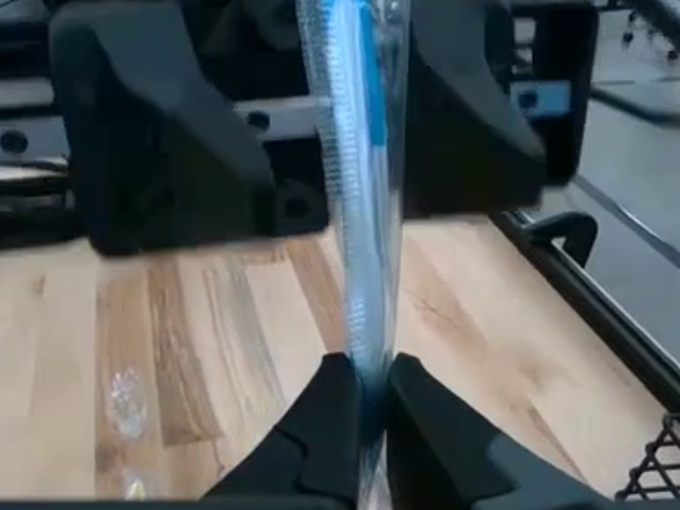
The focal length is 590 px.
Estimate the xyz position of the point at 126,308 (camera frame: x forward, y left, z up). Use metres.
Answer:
(0.485, 0.178, -0.045)

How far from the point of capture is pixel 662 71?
363.7 centimetres

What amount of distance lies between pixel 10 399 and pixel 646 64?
4118 millimetres

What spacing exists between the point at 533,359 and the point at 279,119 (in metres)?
0.37

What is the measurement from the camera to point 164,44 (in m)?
0.13

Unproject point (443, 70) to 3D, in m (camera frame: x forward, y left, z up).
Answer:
(0.128, -0.022, 0.039)

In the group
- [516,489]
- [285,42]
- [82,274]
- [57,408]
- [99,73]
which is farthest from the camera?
[82,274]

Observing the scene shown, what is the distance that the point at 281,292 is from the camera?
518mm

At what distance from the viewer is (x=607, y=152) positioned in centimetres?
278.6

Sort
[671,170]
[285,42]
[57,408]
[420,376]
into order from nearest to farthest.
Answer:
[420,376]
[285,42]
[57,408]
[671,170]

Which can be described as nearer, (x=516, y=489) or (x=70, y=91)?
(x=516, y=489)

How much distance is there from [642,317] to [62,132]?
1.97m

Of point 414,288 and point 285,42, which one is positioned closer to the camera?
point 285,42

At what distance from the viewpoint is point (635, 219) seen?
230.2 centimetres

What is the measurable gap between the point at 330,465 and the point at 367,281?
37 mm

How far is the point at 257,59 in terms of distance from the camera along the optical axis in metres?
0.16

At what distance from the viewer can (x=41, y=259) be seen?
53.0 centimetres

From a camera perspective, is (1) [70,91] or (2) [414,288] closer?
(1) [70,91]

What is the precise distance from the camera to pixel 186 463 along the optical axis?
37.1 centimetres

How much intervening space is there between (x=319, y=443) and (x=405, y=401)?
18mm

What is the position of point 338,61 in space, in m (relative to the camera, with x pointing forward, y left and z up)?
(0.090, 0.000, 0.029)

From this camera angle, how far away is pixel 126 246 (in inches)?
5.67

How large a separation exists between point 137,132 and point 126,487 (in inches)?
11.48
